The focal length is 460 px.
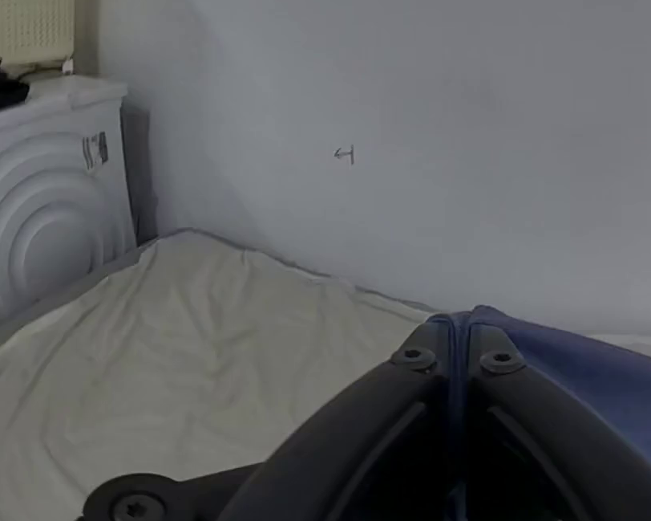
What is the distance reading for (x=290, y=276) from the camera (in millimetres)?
1004

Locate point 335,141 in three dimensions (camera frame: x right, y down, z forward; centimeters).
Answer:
(1.8, -25.1, 96.2)

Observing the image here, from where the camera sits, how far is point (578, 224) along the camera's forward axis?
78.8 centimetres

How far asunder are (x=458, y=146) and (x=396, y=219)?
0.216m

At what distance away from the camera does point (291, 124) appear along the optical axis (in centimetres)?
99.8

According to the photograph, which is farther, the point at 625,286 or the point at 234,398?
the point at 625,286

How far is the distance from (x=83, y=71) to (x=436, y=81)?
1172mm

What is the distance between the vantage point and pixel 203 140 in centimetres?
115.4

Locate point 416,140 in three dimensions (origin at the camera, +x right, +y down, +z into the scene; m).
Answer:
(0.177, -0.235, 0.871)

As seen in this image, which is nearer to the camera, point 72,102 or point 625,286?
point 625,286

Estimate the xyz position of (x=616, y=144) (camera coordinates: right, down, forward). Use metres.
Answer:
(0.520, -0.190, 0.684)

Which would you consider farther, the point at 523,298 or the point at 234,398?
the point at 523,298

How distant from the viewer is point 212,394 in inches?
28.22

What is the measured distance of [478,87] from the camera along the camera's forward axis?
2.502 feet

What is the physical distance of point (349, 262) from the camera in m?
1.085

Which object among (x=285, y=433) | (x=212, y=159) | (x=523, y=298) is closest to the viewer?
(x=285, y=433)

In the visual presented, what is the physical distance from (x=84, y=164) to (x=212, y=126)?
13.50 inches

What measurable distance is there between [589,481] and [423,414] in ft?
0.112

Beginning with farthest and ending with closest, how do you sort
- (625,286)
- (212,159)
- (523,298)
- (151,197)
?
1. (151,197)
2. (212,159)
3. (523,298)
4. (625,286)

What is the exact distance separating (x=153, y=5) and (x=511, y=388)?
4.259 ft

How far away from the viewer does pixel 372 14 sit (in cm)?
79.8

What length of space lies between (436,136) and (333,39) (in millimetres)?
295

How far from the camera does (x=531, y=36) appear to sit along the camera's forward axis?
2.206 ft
